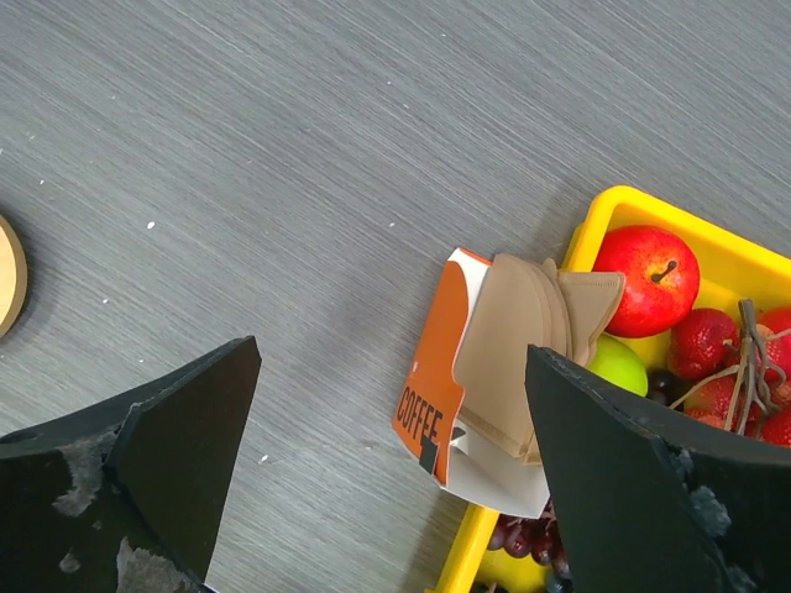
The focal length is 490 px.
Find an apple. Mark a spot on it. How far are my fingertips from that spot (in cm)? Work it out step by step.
Where the fingertips would meet: pixel (388, 354), depth ≈ 14.9 cm
Apple: pixel (644, 279), depth ≈ 30.6 cm
Forward = object depth − fingertip depth = 30.6 − 14.9 = 15.7 cm
Right of the fingertips ≈ 16.0 cm
Down from the fingertips ≈ -2.8 cm
Straight-line distance = √(forward² + right² + down²) = √(15.7² + 16.0² + (-2.8)²) = 22.6 cm
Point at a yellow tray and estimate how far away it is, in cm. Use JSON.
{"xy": [600, 213], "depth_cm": 31.3}
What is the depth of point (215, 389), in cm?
11.8
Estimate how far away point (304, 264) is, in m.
0.354
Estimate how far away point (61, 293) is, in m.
0.336
